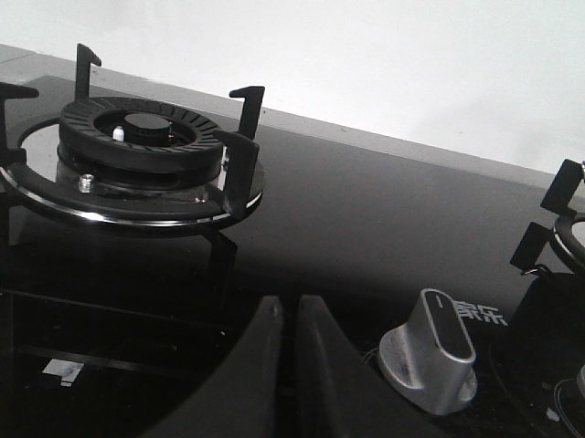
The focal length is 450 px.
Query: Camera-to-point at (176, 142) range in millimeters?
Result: It's 338 millimetres away.
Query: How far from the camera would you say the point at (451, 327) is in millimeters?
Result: 179 millimetres.
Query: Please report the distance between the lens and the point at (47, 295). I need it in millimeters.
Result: That's 202 millimetres.
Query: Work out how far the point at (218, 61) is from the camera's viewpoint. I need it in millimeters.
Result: It's roughly 567 millimetres from the lens.
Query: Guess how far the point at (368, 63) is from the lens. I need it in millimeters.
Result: Around 569 millimetres.
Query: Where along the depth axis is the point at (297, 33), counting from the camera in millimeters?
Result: That's 552 millimetres.
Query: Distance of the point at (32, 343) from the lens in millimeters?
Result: Its depth is about 178 millimetres.
